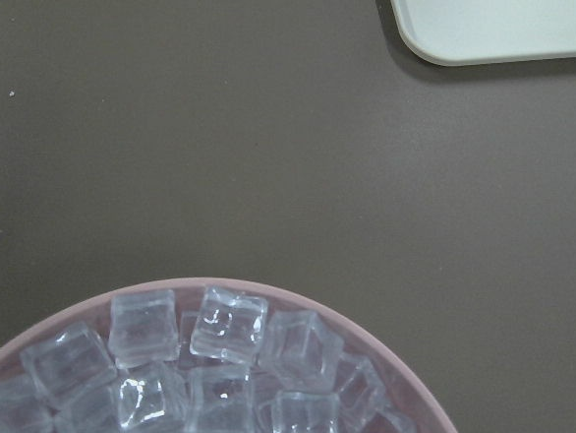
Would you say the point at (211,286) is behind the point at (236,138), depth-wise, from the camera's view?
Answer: no
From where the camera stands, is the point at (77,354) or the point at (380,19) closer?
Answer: The point at (77,354) is closest.
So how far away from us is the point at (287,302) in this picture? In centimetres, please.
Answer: Depth: 17.0 cm.
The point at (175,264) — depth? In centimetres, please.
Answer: 26.4 cm, roughly.
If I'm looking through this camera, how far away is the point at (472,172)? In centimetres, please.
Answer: Approximately 29.6 cm.
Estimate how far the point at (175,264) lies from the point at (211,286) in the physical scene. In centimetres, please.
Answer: It comes to 10.5 cm.
